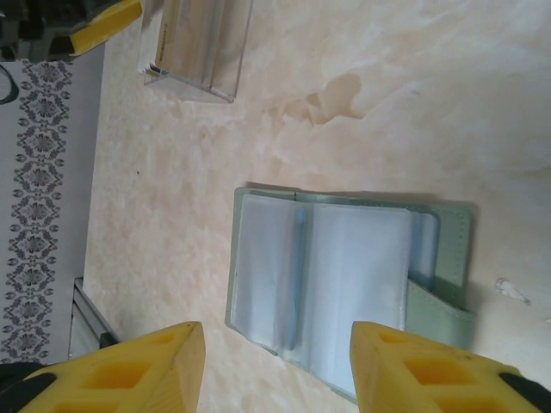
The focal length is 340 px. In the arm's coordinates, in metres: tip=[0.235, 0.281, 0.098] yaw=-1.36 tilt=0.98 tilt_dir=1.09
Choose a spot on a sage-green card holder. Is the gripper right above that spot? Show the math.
Sage-green card holder: pixel (416, 296)
Where the gripper would land: (413, 305)
Offset right in the picture ~ 0.002 m
Offset up in the picture ~ 0.004 m
Picture right, in the arm's axes = (cos(yaw), sin(yaw)) = (cos(-1.36), sin(-1.36)) = (0.209, -0.978)
Picture up, in the arm's axes = (-sin(yaw), cos(yaw)) = (0.978, 0.209)
Move = offset right * picture right + offset up * picture up = 0.002 * (0.209, -0.978) + 0.004 * (0.978, 0.209) = (0.004, -0.001) m
Goal = tip + move = (0.235, 0.281) + (0.004, -0.001) = (0.239, 0.280) m
Distance to move = sqrt(0.004**2 + (-0.001)**2) = 0.004 m
Lined up (within 0.02 m)? 0.004 < 0.02, so yes
